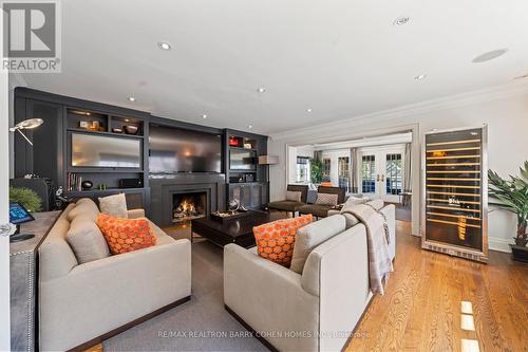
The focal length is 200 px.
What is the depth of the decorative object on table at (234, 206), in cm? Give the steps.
Endpoints: (234, 197), (234, 213)
Actual size ≈ 29.8 cm
Apparent size = 213 - 197 = 16 px
Depth = focal length × actual size / apparent size = 200 × 29.8 / 16 = 372.5 cm
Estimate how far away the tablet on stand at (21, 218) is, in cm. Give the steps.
Endpoints: (18, 202), (19, 241)
Actual size ≈ 31.5 cm
Apparent size = √((19 - 18)² + (241 - 202)²) = 39 px
Depth = focal length × actual size / apparent size = 200 × 31.5 / 39 = 161.5 cm
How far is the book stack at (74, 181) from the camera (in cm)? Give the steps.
Endpoints: (74, 172), (74, 191)
Actual size ≈ 32.1 cm
Apparent size = 191 - 172 = 19 px
Depth = focal length × actual size / apparent size = 200 × 32.1 / 19 = 337.9 cm
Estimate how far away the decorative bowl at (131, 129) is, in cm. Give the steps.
Endpoints: (122, 128), (138, 128)
Actual size ≈ 32.2 cm
Apparent size = 138 - 122 = 16 px
Depth = focal length × actual size / apparent size = 200 × 32.2 / 16 = 402.5 cm
